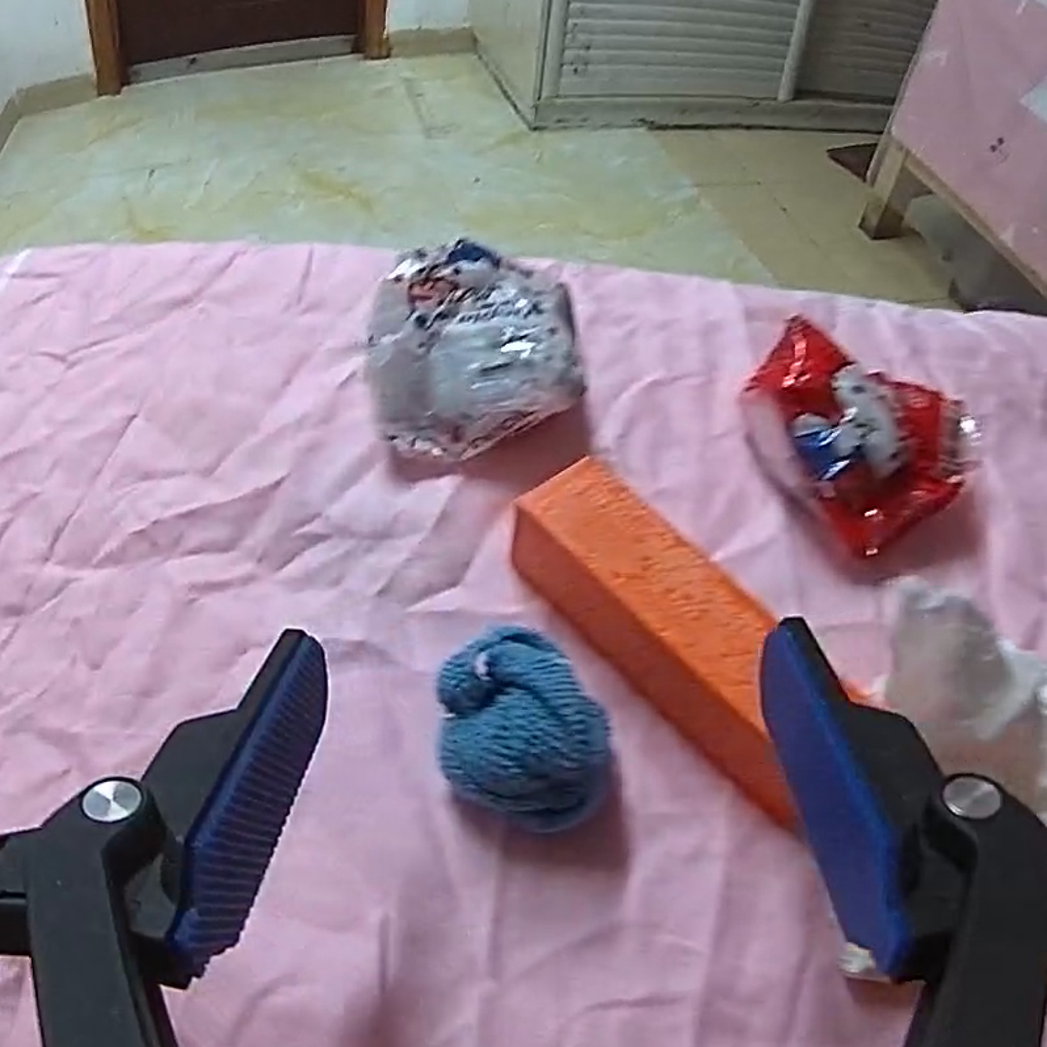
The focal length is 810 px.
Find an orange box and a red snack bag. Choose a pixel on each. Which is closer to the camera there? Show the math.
Orange box: pixel (650, 614), depth ≈ 16.4 cm
Red snack bag: pixel (858, 437), depth ≈ 20.4 cm
Depths: 16.4 < 20.4
Closer: orange box
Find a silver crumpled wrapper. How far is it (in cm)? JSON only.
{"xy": [469, 365], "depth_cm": 20.9}
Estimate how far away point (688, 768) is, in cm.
16.3
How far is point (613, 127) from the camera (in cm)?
205.6
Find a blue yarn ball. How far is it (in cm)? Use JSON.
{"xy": [518, 727], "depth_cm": 14.1}
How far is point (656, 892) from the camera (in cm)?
14.3
